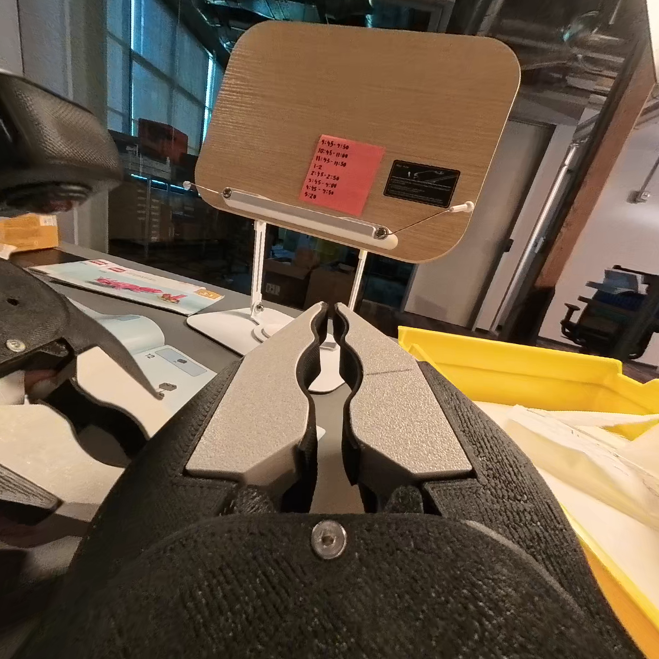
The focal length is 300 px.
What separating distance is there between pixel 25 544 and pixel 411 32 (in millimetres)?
502

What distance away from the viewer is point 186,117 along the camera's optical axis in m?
4.51

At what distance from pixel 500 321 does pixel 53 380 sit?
189.77 inches

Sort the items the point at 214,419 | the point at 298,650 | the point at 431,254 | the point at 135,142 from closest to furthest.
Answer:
the point at 298,650 → the point at 214,419 → the point at 431,254 → the point at 135,142

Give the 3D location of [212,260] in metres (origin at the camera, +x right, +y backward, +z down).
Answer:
(-1.545, -3.977, -0.911)

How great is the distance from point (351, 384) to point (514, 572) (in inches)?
2.64

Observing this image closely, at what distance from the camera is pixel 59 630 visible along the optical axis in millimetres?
44

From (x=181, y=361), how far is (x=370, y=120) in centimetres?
32.6

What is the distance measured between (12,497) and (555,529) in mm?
149

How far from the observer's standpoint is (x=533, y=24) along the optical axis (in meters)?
2.43

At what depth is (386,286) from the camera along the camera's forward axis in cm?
413.3

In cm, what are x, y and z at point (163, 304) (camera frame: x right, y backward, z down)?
(-22.8, -41.3, -3.3)

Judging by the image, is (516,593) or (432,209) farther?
(432,209)

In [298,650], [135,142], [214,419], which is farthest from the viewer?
[135,142]

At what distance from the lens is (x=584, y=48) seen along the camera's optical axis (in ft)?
7.30

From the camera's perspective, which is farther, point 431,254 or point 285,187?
point 285,187

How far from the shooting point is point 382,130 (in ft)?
1.07

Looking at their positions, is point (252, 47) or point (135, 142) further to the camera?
point (135, 142)

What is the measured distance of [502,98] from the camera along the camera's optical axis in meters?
0.30

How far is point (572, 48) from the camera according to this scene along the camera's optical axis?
2251 mm

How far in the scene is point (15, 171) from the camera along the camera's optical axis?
7.9 centimetres

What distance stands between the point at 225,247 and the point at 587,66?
4.09 meters

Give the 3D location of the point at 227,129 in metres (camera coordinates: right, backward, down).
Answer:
(-0.128, -0.378, -0.250)
